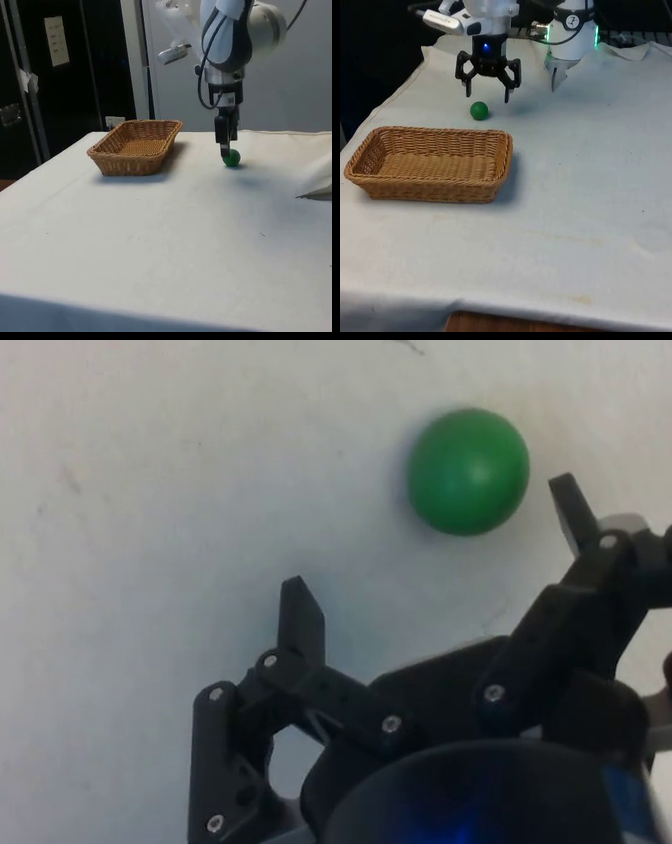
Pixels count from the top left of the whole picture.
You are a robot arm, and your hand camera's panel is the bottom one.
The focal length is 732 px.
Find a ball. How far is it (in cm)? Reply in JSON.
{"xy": [469, 470], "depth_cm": 25.6}
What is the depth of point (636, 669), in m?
0.368
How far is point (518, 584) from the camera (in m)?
0.329
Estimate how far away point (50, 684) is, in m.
0.338
